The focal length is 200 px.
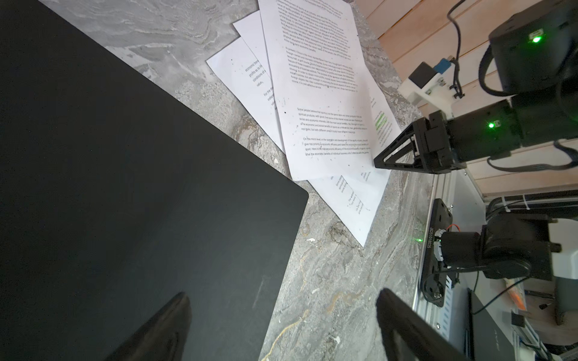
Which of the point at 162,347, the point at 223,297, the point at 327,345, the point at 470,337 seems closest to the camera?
the point at 162,347

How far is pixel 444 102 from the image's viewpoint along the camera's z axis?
0.286 m

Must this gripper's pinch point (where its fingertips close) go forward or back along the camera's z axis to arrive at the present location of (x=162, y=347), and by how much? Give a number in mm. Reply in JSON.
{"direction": "back", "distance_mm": 22}

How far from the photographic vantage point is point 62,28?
0.497 ft

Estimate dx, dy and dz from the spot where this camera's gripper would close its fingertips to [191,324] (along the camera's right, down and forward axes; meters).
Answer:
(-0.074, 0.056, 0.071)

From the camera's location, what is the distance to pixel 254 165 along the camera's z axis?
21.9 cm

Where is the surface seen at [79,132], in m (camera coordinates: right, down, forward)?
(-0.149, -0.036, 0.147)

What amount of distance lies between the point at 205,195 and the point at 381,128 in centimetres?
33.5

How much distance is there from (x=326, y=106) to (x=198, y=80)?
7.10 inches

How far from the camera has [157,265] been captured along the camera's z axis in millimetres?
159

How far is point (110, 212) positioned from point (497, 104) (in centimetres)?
40.3

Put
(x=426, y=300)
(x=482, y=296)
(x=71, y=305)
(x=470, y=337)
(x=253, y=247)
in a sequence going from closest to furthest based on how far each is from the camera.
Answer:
(x=71, y=305) < (x=253, y=247) < (x=426, y=300) < (x=470, y=337) < (x=482, y=296)

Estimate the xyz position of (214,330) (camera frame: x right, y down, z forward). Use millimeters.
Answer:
(-59, 117, 174)

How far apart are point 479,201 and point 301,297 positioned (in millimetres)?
678

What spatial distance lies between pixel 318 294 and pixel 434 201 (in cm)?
36.7

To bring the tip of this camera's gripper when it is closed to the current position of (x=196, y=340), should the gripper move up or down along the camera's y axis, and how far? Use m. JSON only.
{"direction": "down", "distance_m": 0.068}

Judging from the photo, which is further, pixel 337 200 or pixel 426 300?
pixel 426 300

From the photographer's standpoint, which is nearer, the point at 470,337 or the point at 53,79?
the point at 53,79

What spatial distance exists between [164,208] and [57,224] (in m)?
0.062

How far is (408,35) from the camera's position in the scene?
1.473ft

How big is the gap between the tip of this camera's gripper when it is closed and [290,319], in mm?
147

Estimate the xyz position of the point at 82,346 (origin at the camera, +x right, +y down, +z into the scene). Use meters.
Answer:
(-0.131, 0.098, 0.131)

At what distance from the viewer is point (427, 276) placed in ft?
1.189

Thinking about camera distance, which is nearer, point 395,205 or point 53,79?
point 53,79

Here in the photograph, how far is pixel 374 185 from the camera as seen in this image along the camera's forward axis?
335mm

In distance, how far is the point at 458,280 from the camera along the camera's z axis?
1.447 feet

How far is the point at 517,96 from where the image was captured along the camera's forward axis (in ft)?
0.695
